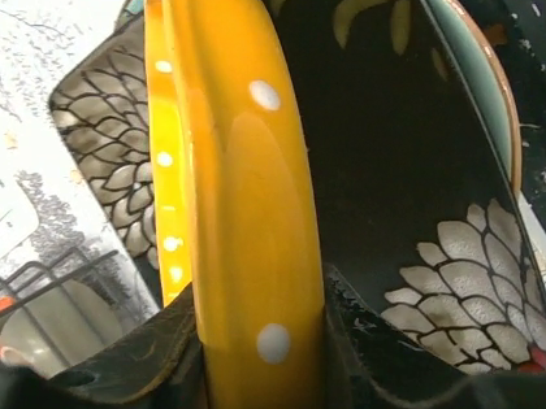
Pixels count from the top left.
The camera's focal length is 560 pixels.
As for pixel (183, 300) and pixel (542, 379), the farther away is pixel (183, 300).
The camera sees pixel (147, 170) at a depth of 11.1 inches.
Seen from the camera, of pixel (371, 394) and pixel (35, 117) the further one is pixel (35, 117).
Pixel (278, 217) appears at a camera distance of 3.9 inches.
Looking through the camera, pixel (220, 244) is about 3.7 inches away.
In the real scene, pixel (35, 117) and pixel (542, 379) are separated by 14.4 inches, point to point.
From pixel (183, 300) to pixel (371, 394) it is 2.3 inches.
